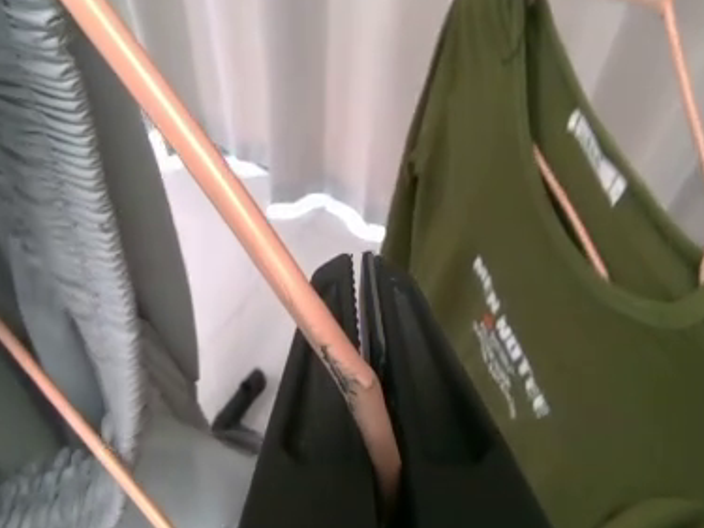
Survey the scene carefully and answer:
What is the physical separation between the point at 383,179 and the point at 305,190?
0.262 meters

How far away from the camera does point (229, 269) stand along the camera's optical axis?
153.6 cm

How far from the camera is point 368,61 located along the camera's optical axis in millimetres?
1250

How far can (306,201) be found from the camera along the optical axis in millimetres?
1640

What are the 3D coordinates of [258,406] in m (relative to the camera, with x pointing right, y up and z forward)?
(-0.202, -0.303, 1.274)

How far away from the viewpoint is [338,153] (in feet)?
4.863

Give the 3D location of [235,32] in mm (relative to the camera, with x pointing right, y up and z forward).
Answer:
(-259, 508, 1342)

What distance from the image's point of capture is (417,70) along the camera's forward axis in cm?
120.1

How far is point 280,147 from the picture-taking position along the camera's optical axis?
1.495 m

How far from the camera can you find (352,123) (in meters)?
1.390

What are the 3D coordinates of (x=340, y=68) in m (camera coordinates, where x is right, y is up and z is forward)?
(-0.028, 0.410, 1.299)

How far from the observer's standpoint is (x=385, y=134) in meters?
1.357

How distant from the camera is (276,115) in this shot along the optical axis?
142.5 centimetres
